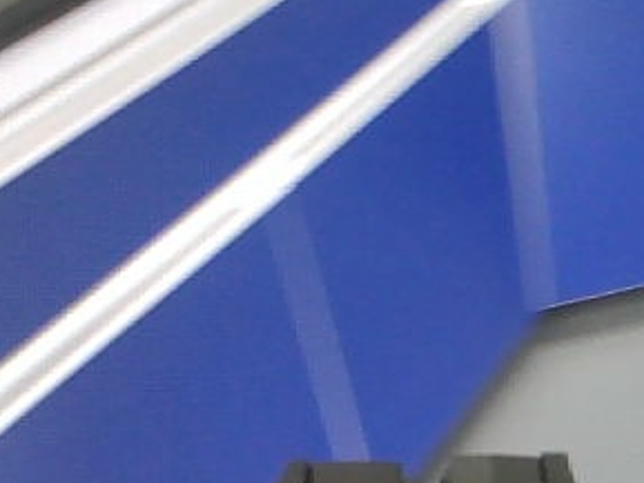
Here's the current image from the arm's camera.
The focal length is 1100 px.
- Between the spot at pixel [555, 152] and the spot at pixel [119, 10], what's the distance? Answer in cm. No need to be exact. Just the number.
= 63
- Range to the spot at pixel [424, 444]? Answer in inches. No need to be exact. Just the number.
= 46
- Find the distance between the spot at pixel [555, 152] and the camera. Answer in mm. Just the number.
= 1209
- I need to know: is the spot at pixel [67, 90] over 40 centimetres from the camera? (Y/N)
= Y.
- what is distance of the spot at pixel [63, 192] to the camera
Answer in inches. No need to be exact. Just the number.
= 28
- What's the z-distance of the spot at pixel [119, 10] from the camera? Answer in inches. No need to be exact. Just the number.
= 28
